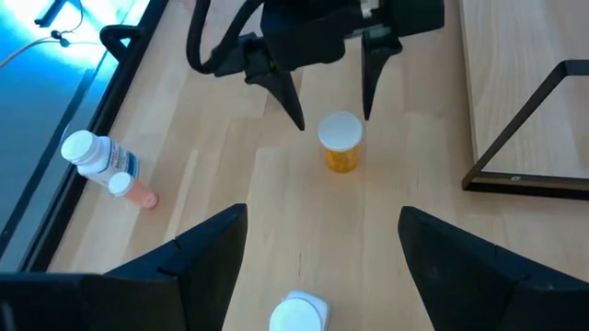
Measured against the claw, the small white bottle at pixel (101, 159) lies left.
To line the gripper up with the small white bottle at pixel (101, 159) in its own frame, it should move 241 millimeters to the left and 54 millimeters down.
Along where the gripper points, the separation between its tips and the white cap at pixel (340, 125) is 211 millimeters.
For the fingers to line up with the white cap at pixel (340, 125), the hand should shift 35 millimeters to the right.
